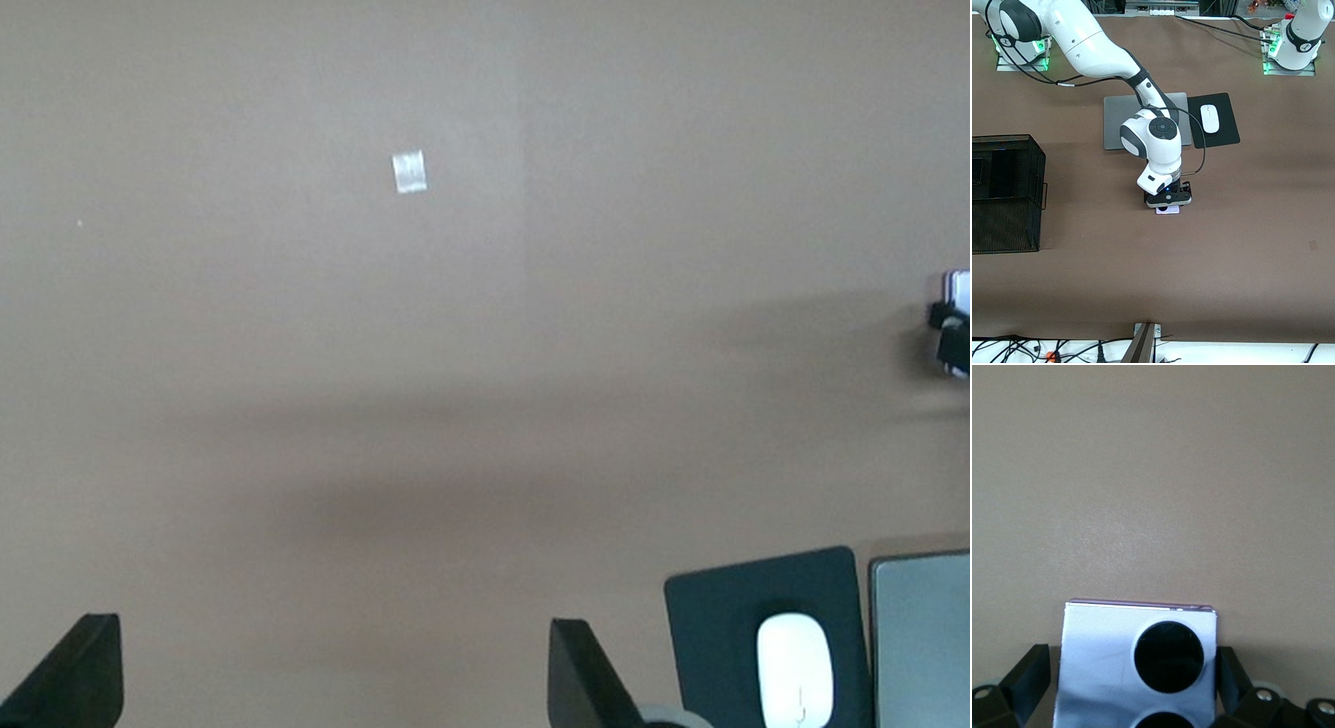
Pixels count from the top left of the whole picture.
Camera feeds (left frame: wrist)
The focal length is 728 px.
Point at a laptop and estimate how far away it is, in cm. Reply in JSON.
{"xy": [921, 650], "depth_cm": 61.9}
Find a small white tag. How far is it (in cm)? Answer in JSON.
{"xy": [409, 173], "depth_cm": 58.5}
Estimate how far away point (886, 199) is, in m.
0.568
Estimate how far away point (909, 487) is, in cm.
60.4
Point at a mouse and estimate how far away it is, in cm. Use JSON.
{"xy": [794, 674], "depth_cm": 62.0}
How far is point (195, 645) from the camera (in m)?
0.664
